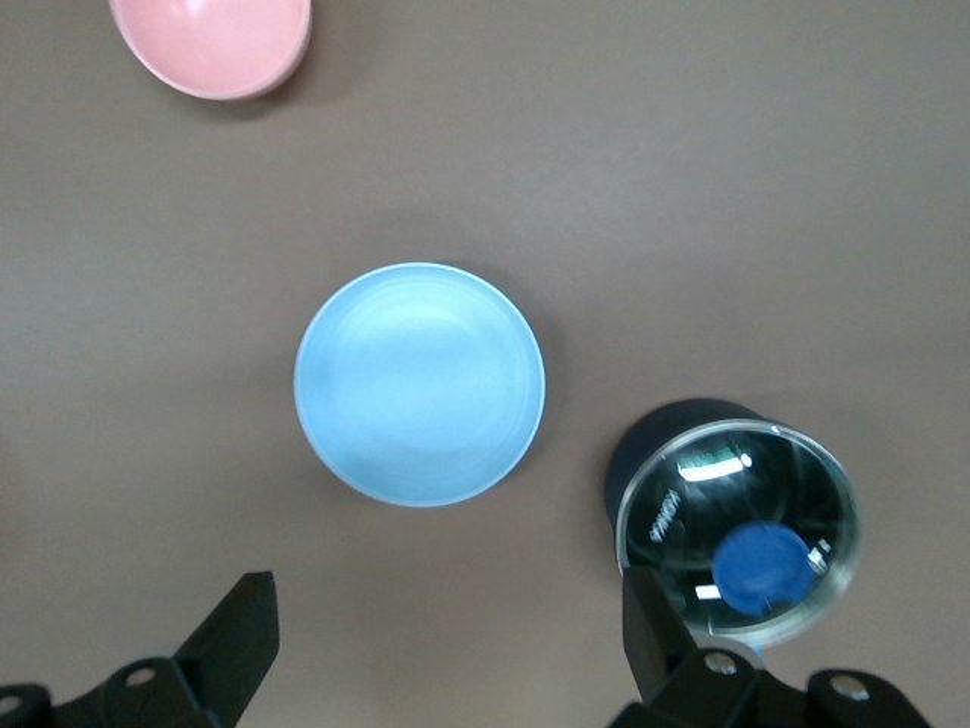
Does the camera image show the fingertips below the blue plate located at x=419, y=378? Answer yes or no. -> Yes.
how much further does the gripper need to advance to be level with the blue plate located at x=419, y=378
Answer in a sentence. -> Along the gripper's pointing direction, the blue plate located at x=419, y=378 lies ahead of the fingertips by 329 millimeters.
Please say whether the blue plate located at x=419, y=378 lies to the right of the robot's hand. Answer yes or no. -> no
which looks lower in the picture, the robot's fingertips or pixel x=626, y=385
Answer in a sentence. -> In the picture, the robot's fingertips appear lower than pixel x=626, y=385.
